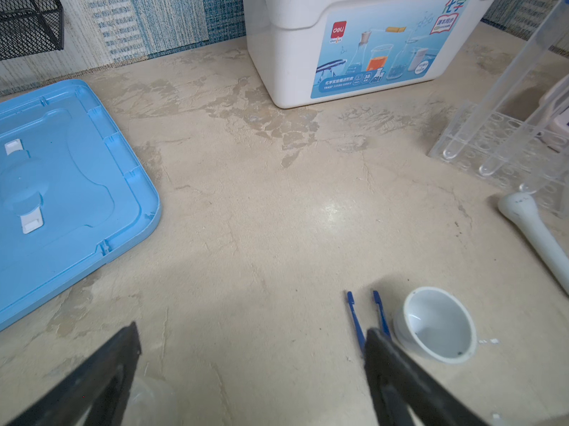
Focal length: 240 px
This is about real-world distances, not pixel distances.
Question: Distance, the spot at pixel x=79, y=200 to the spot at pixel x=427, y=402? A rough figure will do. Reply in plain English.
Answer: As the crow flies, the spot at pixel x=79, y=200 to the spot at pixel x=427, y=402 is 32 centimeters.

Question: Could you estimate how far the spot at pixel x=427, y=402 is from the camera? A rough figure will do. Reply in plain English.
Answer: The spot at pixel x=427, y=402 is at a depth of 7 centimeters.

Question: What distance is the spot at pixel x=200, y=228 from the camera at? A rough figure will do. Reply in plain English.
Answer: The scene depth at the spot at pixel x=200, y=228 is 24 centimeters.

Question: how about the spot at pixel x=137, y=342, is it farther than 5 centimeters from the camera
Return a boolean.
Answer: true

Question: Of the spot at pixel x=222, y=81 and the spot at pixel x=79, y=200, which lies nearer to the camera? Reply in plain English.
Answer: Of the spot at pixel x=222, y=81 and the spot at pixel x=79, y=200, the lower depth value goes to the spot at pixel x=79, y=200.

Question: How far apart, point to point, are the spot at pixel x=24, y=157 and the spot at pixel x=137, y=342? A rough figure will do. Reply in plain English.
Answer: Measured in 3D, the distance from the spot at pixel x=24, y=157 to the spot at pixel x=137, y=342 is 34 centimeters.

Question: Could you estimate how far the spot at pixel x=24, y=157 is from the camera? A rough figure will do. Reply in plain English.
Answer: From where the picture was taken, the spot at pixel x=24, y=157 is about 26 centimeters away.

